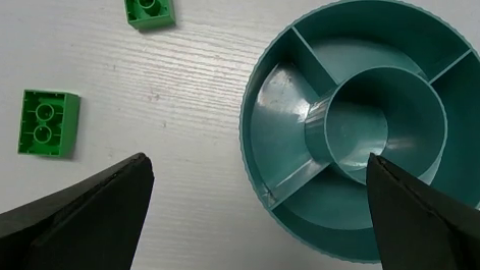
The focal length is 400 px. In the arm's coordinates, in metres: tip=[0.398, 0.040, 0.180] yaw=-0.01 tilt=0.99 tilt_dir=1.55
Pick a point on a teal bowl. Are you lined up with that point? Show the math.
Teal bowl: at (369, 75)
Going straight down, the gripper lands at: (262, 162)
Gap right in the image ~ 0.058 m
Gap up in the image ~ 0.047 m
Image right, in the arm's axes = (cos(yaw), sin(yaw)) = (cos(-0.01), sin(-0.01)) = (1.000, -0.010)
Image up, in the arm's axes = (-sin(yaw), cos(yaw)) = (0.010, 1.000)
Move = gap right * image right + gap up * image up = 0.058 * (1.000, -0.010) + 0.047 * (0.010, 1.000) = (0.058, 0.046) m
Target = tip + move = (0.398, 0.040) + (0.058, 0.046) = (0.456, 0.086) m
Length of the move = sqrt(0.058**2 + 0.046**2) = 0.074 m
Lined up (within 0.02 m)? 0.074 >= 0.02, so no
